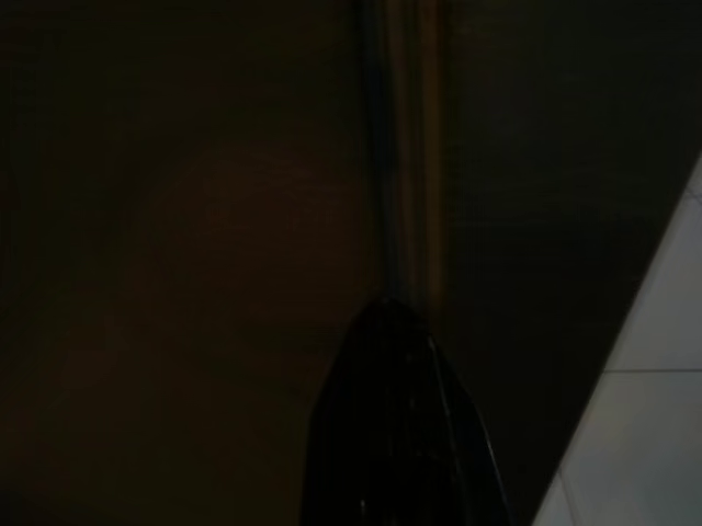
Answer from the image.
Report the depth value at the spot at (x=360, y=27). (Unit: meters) Looks like 0.078 m.
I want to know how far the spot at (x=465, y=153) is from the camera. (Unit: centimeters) 8.9 cm or so.
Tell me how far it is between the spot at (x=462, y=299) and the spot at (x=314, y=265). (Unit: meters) Close to 0.036 m.
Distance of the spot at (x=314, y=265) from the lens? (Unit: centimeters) Around 10.6 cm.
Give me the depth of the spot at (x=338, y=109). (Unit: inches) The depth is 3.4 in.
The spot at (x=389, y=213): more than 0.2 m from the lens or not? no
